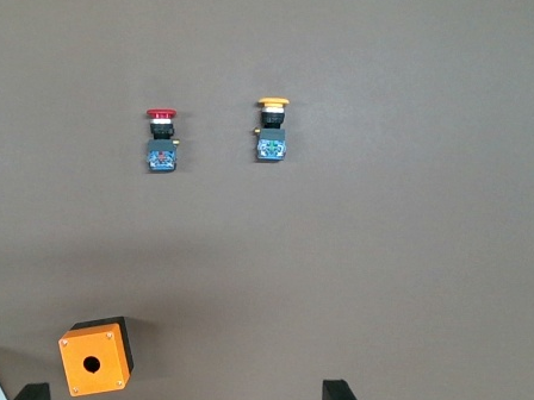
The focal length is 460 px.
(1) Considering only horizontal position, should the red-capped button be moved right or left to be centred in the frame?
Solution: Right.
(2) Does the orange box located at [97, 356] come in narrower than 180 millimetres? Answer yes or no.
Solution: Yes.
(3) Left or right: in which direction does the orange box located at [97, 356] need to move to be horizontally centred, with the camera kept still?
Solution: Right.
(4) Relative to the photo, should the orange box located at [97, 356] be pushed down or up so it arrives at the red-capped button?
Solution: Up.
